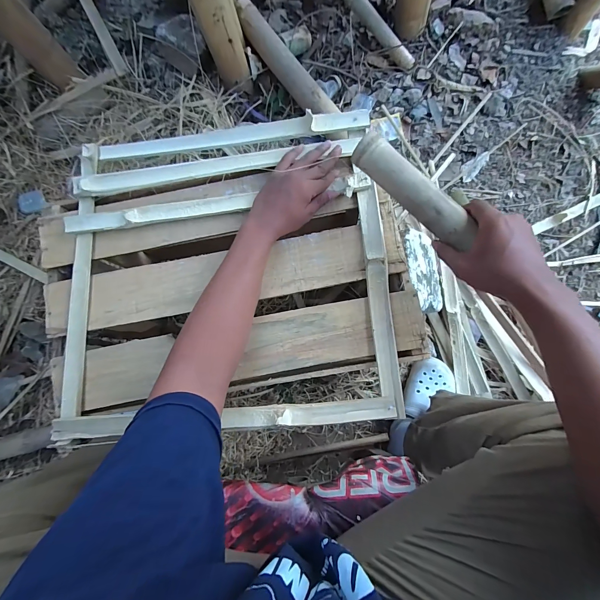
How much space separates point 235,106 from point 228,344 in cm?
83.6

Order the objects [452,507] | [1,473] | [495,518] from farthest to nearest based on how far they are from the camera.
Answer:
1. [1,473]
2. [452,507]
3. [495,518]

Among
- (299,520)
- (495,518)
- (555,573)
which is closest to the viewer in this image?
(555,573)

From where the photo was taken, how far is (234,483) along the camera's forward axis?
510 mm

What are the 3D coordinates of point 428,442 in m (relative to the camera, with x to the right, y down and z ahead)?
(0.244, 0.271, 0.561)

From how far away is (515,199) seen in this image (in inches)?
32.36

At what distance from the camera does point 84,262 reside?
1.585ft

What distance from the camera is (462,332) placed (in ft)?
2.414

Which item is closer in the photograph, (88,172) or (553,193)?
(88,172)

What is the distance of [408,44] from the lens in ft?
2.964

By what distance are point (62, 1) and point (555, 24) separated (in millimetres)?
1546

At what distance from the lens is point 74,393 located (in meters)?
0.455

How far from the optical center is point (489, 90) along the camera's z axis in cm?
87.8

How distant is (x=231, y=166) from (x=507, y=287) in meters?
0.428

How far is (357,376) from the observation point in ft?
2.480

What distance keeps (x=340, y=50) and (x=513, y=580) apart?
1224 millimetres

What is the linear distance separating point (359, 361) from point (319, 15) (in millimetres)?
1108

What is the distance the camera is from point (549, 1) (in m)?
0.816

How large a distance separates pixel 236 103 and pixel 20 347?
965mm

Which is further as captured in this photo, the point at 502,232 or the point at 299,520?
the point at 299,520

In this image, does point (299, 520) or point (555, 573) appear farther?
point (299, 520)

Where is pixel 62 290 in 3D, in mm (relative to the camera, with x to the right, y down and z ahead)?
(-385, -15, 478)

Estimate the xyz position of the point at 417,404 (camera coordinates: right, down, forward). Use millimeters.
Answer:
(278, 245, 694)
